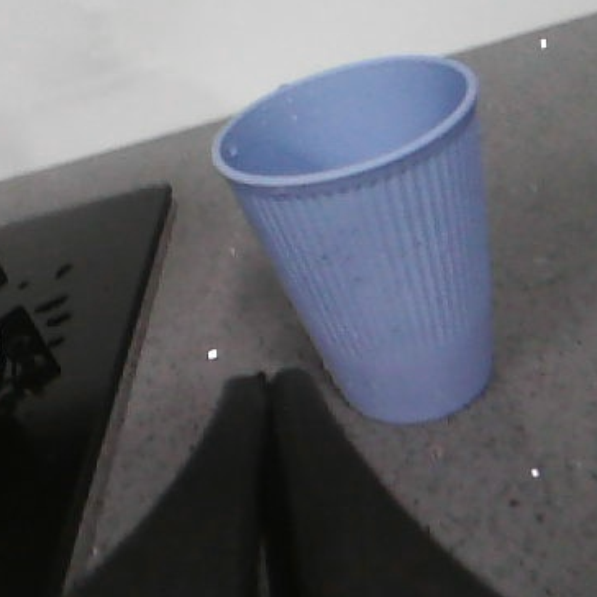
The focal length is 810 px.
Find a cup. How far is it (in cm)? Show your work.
Position in the image: (381, 117)
Edge pixels: (340, 68), (365, 413)
Size in pixels = √((365 − 340)² + (413 − 68)²) = 346 px
Physical size ≈ 11.8 cm
Depth = focal length × physical size ÷ size in pixels = 810 × 11.8 ÷ 346 = 27.6 cm
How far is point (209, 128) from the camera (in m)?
0.57
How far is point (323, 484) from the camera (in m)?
0.08
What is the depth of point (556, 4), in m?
0.54
